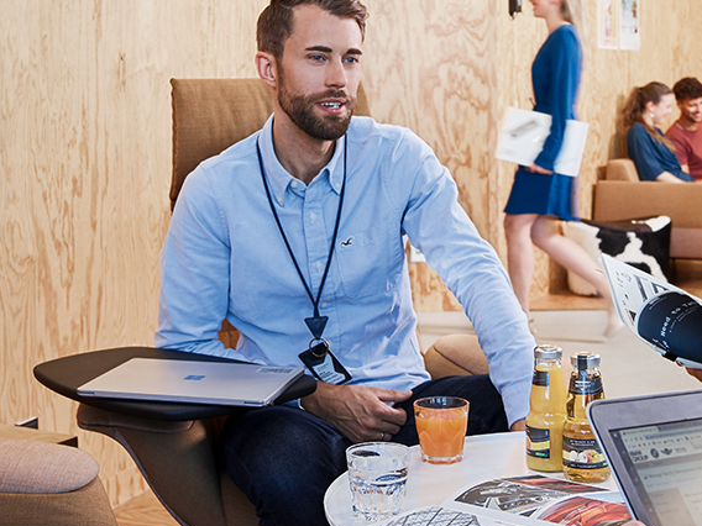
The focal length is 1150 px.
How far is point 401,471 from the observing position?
1.56m

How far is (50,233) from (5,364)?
366 mm

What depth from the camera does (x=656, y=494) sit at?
105 cm

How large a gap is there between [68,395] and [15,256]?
1.07 meters

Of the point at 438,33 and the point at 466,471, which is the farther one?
the point at 438,33

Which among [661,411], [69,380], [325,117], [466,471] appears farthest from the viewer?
[325,117]

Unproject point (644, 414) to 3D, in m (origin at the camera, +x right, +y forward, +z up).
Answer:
(0.29, 1.12, -0.15)

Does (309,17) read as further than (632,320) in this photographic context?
Yes

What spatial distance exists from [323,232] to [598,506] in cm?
113

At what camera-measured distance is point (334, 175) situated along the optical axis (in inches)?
99.4

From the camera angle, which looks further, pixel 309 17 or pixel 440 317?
pixel 440 317

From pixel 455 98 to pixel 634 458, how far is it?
514cm

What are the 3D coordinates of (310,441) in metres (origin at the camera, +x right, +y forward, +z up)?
(-0.07, 2.09, -0.32)

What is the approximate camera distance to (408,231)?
2566 mm

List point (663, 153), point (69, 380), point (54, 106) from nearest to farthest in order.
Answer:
point (69, 380)
point (54, 106)
point (663, 153)

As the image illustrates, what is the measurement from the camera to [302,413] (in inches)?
86.4

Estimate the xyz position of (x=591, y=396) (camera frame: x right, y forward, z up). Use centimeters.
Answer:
(35, 165, -20)

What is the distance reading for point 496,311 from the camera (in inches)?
89.5

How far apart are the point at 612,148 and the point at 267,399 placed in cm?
604

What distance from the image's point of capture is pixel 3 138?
2.93 meters

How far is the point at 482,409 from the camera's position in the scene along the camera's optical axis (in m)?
2.27

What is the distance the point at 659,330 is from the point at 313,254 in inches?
33.8

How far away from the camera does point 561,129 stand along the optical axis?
501 cm
